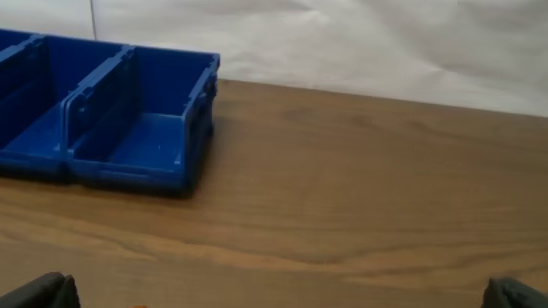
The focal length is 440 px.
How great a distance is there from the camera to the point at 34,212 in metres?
0.358

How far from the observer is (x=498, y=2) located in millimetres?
538

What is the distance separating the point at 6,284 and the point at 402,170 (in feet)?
1.197

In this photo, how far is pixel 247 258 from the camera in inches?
13.28

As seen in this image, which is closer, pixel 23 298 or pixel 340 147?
pixel 23 298

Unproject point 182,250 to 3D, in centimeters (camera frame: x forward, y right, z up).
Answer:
(33.8, -7.0, -7.3)

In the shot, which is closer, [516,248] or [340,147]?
[516,248]

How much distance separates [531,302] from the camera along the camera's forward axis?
0.271 ft

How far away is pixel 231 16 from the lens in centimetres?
57.4

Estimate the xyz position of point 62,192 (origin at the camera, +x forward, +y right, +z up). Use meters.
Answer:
(0.381, -0.183, -0.033)

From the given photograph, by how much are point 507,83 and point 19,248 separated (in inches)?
23.77

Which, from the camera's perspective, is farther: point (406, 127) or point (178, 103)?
point (406, 127)

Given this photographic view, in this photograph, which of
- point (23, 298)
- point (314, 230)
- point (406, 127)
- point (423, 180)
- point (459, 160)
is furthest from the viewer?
point (406, 127)

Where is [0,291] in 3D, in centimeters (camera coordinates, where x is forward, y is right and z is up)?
(29.2, -18.0, -9.0)

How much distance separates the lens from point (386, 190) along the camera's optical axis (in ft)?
1.411

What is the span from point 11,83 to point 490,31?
56.2 centimetres

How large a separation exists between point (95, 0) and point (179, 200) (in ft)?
1.129

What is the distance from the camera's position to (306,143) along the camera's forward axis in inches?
19.38

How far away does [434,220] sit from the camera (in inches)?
15.61

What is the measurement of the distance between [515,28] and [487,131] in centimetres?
13.8

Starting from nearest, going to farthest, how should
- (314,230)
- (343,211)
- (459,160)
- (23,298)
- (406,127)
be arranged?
(23,298) → (314,230) → (343,211) → (459,160) → (406,127)

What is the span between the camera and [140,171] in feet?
1.194

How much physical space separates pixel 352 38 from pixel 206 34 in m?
0.197
